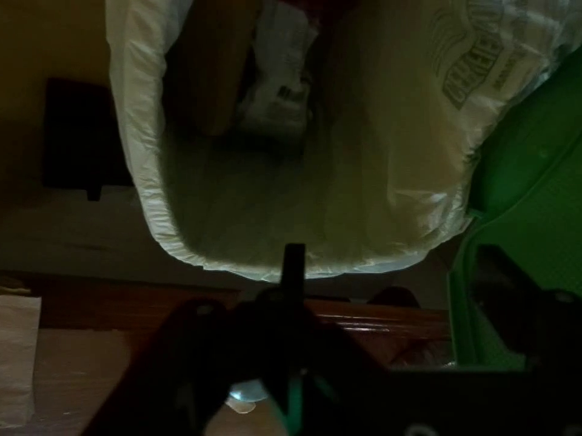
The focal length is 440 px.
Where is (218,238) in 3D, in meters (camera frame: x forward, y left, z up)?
(0.272, 0.044, -0.012)

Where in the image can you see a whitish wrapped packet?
(280, 78)

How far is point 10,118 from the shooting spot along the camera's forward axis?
379mm

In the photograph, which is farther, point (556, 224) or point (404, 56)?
point (404, 56)

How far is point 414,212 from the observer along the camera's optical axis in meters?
0.266

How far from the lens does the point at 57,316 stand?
363 millimetres

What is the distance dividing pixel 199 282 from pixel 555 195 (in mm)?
435

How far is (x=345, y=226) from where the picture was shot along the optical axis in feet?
0.990

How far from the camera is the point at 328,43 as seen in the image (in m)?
0.369

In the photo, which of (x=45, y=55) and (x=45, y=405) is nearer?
(x=45, y=55)

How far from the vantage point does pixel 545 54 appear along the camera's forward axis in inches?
7.95

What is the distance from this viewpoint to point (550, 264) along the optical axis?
8.84 inches

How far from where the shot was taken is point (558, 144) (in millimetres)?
226

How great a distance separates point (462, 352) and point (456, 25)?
186 millimetres

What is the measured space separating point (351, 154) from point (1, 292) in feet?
0.840

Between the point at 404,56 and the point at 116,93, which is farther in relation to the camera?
the point at 404,56

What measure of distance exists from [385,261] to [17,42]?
1.040ft

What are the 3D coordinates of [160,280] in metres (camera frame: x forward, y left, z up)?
(0.548, 0.158, -0.076)
